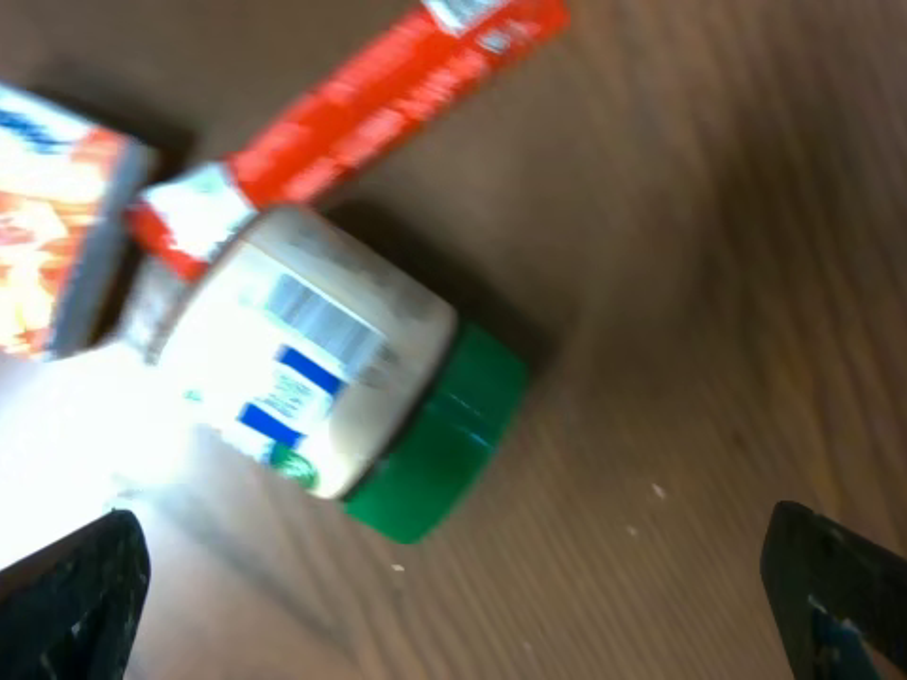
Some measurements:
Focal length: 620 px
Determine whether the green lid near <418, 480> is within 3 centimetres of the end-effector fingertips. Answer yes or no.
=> No.
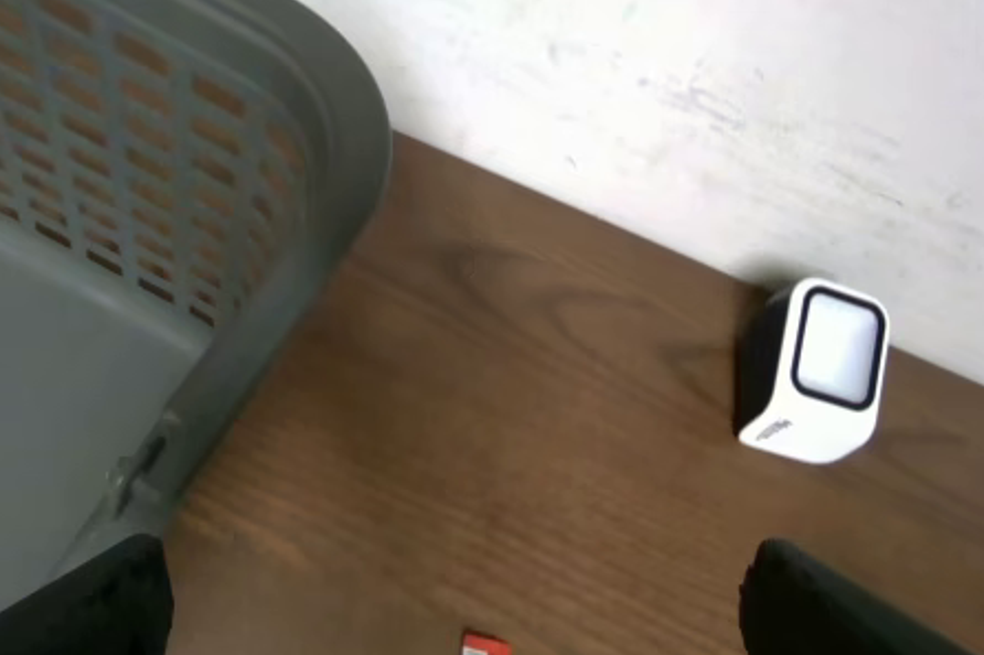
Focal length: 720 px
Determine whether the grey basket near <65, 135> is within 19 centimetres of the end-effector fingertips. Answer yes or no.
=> No.
